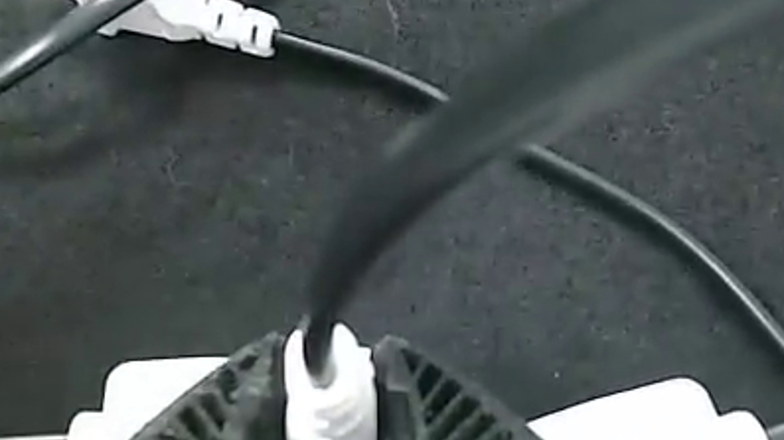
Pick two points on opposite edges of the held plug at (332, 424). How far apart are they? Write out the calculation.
True size ≈ 1.3 cm
Endpoints: (284, 430), (376, 420)
Apparent size = √((376 − 284)² + (430 − 420)²) = 93 px
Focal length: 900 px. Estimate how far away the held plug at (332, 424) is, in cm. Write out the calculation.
Depth = focal length × true size / apparent size = 900 × 1.3 / 93 = 12.6 cm
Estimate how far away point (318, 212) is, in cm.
17.2
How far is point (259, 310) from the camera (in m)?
0.167
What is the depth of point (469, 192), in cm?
17.0
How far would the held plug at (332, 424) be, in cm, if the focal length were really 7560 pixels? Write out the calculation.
Depth = focal length × true size / apparent size = 7560 × 1.3 / 93 = 105.7 cm
